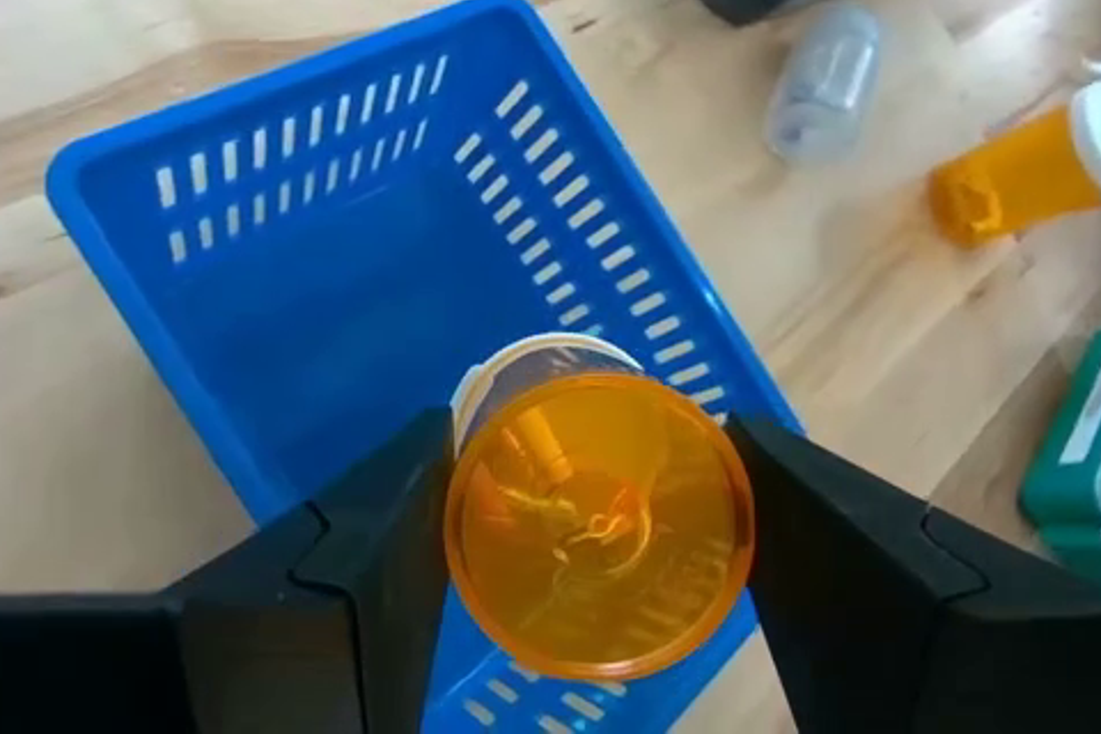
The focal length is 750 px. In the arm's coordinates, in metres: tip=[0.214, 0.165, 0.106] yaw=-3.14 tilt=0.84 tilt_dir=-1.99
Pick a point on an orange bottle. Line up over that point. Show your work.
Orange bottle: at (597, 517)
Going straight down, the gripper lands at: (589, 457)
Gap right in the image ≈ -0.006 m
Gap up in the image ≈ -0.011 m
Image right, in the arm's axes = (cos(yaw), sin(yaw)) = (cos(-3.14), sin(-3.14)) = (-1.000, -0.002)
Image up, in the arm's axes = (-sin(yaw), cos(yaw)) = (0.002, -1.000)
Move = gap right × image right + gap up × image up = -0.006 × (-1.000, -0.002) + (-0.011) × (0.002, -1.000) = (0.006, 0.011) m
New position = tip + move = (0.214, 0.165) + (0.006, 0.011) = (0.220, 0.176) m
Length of the move = √(0.006² + 0.011²) = 0.013 m
Lined up already (within 0.02 m)? 0.013 < 0.02, so yes
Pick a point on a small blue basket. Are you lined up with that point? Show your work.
Small blue basket: at (356, 253)
Going straight down, the gripper lands at: (589, 457)
Gap right in the image ≈ -0.021 m
Gap up in the image ≈ 0.073 m
Image right, in the arm's axes = (cos(yaw), sin(yaw)) = (cos(-3.14), sin(-3.14)) = (-1.000, -0.002)
Image up, in the arm's axes = (-sin(yaw), cos(yaw)) = (0.002, -1.000)
Move = gap right × image right + gap up × image up = -0.021 × (-1.000, -0.002) + 0.073 × (0.002, -1.000) = (0.021, -0.073) m
New position = tip + move = (0.214, 0.165) + (0.021, -0.073) = (0.235, 0.092) m
Length of the move = √(0.021² + (-0.073)²) = 0.076 m
Lined up (within 0.02 m)? 0.076 ≥ 0.02, so no
